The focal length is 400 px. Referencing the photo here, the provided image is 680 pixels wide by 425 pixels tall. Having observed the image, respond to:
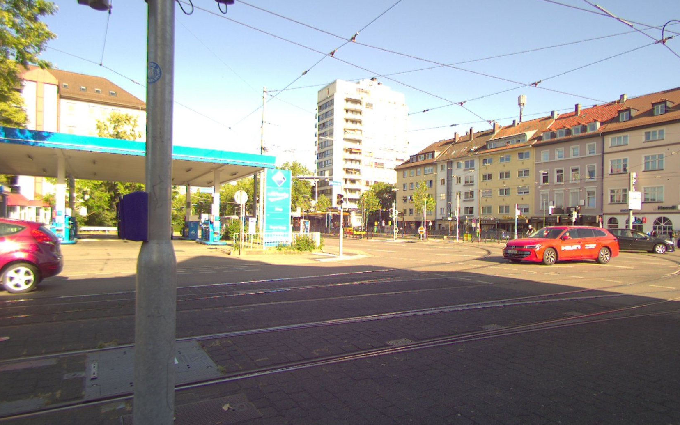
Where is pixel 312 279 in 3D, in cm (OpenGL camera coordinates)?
(-68, -155, -975)

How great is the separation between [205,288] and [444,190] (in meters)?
75.2

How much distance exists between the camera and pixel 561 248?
15632mm

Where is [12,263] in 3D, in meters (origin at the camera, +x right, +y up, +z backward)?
(-6.33, -0.94, -7.67)

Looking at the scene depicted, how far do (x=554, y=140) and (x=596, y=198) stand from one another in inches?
410

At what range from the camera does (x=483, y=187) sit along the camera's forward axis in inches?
2833

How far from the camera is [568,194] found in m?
59.5

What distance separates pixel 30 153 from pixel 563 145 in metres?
63.0

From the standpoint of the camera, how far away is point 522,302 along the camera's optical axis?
7.34 m

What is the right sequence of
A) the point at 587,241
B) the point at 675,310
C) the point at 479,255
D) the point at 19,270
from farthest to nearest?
the point at 479,255, the point at 587,241, the point at 19,270, the point at 675,310

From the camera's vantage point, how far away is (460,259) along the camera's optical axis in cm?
1593

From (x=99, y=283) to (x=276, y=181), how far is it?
38.7 ft

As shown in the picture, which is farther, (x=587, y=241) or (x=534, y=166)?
(x=534, y=166)

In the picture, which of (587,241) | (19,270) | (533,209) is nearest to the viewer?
(19,270)

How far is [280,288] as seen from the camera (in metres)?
8.06

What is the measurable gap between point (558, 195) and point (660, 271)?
2085 inches

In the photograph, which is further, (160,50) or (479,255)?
(479,255)

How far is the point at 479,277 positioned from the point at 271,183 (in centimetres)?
1202

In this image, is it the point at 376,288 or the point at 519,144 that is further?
the point at 519,144

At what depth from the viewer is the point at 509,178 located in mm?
67620

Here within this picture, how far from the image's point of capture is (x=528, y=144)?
64867 mm

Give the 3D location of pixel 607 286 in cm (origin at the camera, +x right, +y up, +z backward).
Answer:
(609, -162, -930)

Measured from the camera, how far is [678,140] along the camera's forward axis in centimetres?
4848
